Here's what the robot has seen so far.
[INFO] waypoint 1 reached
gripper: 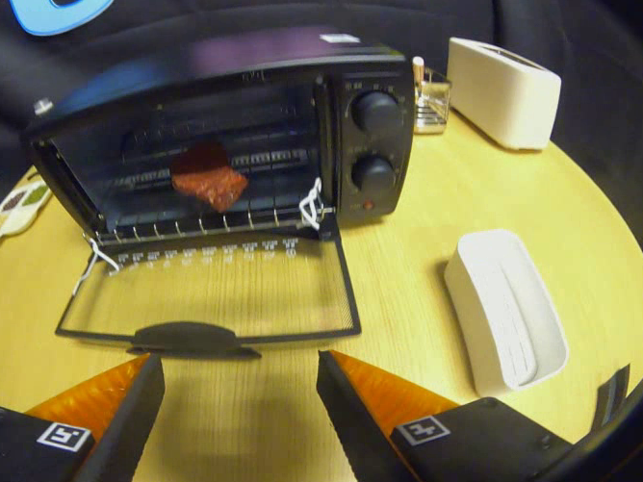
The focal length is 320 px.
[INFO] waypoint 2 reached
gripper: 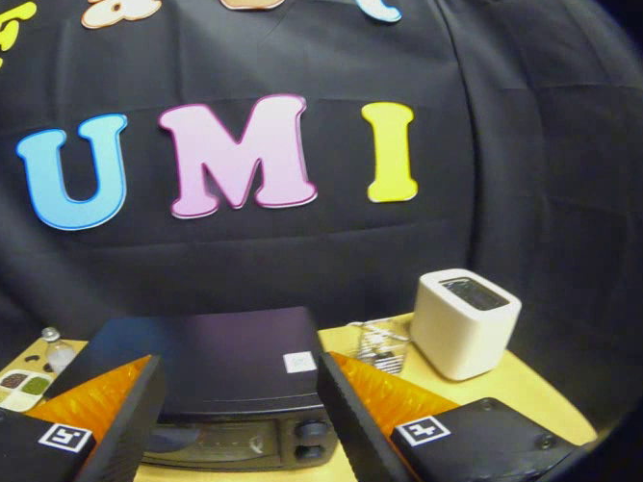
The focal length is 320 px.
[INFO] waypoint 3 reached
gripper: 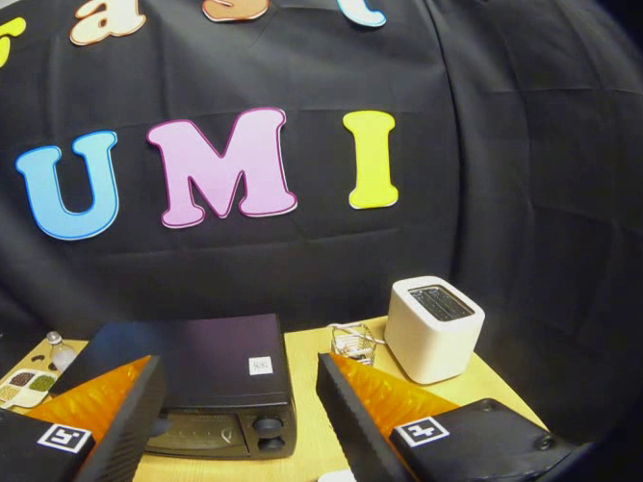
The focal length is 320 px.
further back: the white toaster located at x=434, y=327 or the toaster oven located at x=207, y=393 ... the white toaster
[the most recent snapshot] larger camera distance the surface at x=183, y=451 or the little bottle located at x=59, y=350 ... the little bottle located at x=59, y=350
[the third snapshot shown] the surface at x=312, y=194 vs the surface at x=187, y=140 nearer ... the surface at x=187, y=140
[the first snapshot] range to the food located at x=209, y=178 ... 26.9 cm
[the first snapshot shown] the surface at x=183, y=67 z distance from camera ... 20.2 cm
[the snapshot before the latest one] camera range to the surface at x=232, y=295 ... 75.4 cm
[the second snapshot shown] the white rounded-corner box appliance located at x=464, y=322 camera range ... 44.1 cm
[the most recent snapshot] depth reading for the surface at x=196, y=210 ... 74.1 cm
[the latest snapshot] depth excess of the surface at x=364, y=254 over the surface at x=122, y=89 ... 29.6 cm
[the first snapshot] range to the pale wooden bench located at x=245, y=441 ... 18.3 cm
